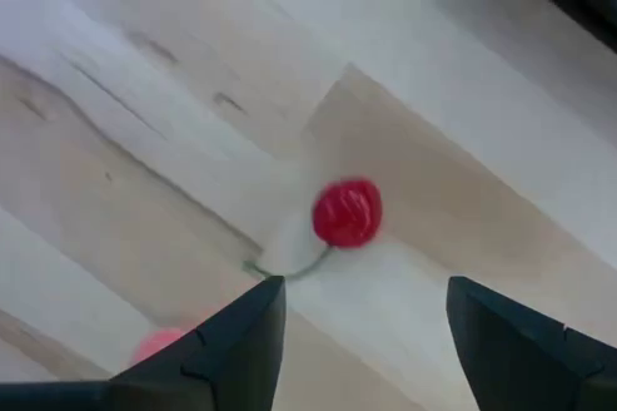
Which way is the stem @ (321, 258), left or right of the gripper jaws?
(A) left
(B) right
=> (A)
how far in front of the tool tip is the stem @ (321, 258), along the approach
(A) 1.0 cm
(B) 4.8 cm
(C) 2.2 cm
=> (B)
